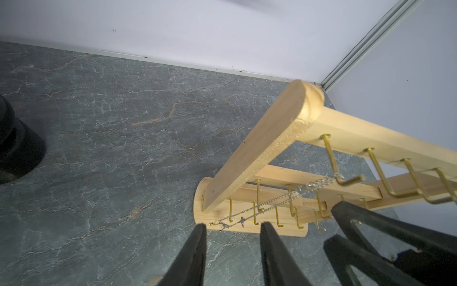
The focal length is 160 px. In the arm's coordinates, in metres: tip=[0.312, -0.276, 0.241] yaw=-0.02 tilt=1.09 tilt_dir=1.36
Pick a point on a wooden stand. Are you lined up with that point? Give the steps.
Wooden stand: at (297, 118)
Where the gripper would land, going straight down: (185, 246)
Gap right in the picture ≈ 0.020 m
Gap up in the picture ≈ 0.047 m
Picture right, in the arm's axes = (cos(yaw), sin(yaw)) = (cos(-0.02), sin(-0.02)) = (1.000, -0.020)
Picture up, in the arm's axes = (-sin(yaw), cos(yaw)) = (0.020, 1.000)
Move = gap right × picture right + gap up × picture up = 0.020 × (1.000, -0.020) + 0.047 × (0.020, 1.000) = (0.021, 0.047) m
New position = tip + move = (0.312, -0.276) + (0.021, 0.047) = (0.333, -0.229) m
Length of the move = √(0.021² + 0.047²) = 0.051 m
Lined up (within 0.02 m)? 0.051 ≥ 0.02, so no
